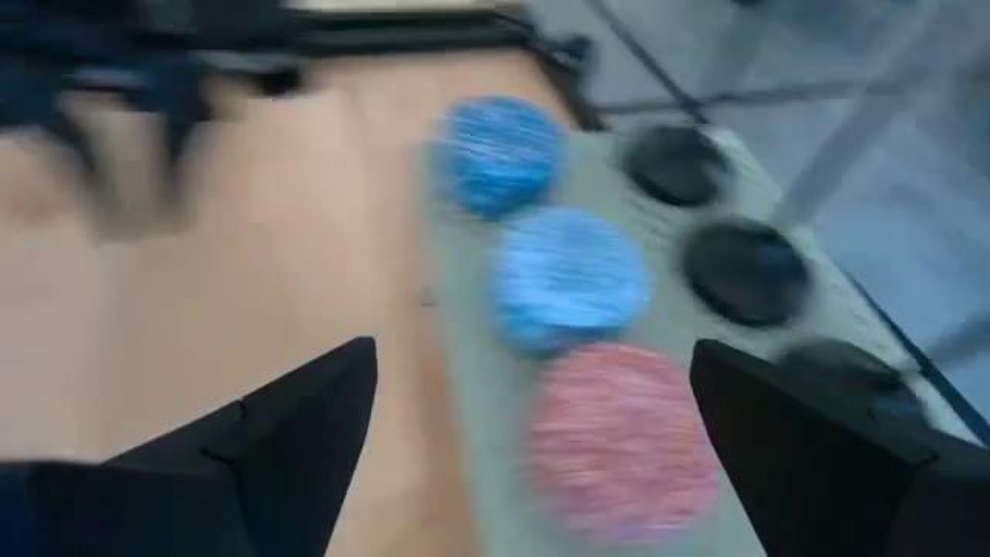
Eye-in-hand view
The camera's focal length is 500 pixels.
- Operator check: the round patterned bowl at (573, 283) left or right of TCP?
- right
- Do you know how far the fingertips are from the patterned ball at (506, 149)?
- 5.7 in
- How far must the jaws travel forward to reach the level of the round patterned bowl at (573, 283)?
- 3.3 in
